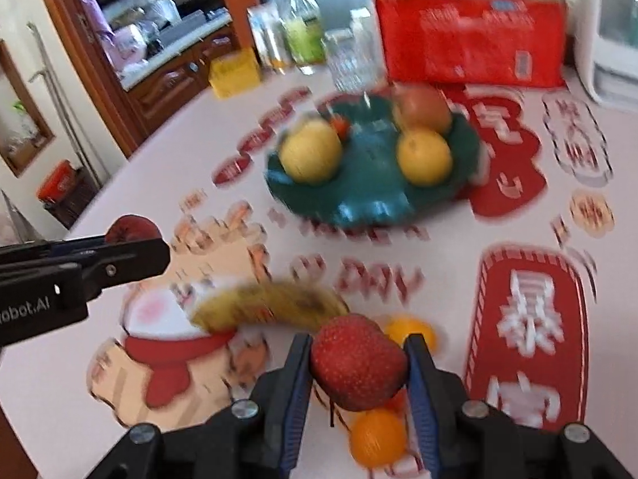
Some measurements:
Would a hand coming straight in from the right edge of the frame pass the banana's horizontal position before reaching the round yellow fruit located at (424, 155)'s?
no
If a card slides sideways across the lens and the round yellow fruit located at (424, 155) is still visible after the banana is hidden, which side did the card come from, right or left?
left
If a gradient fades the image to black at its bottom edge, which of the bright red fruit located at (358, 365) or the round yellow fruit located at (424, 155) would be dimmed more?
the bright red fruit
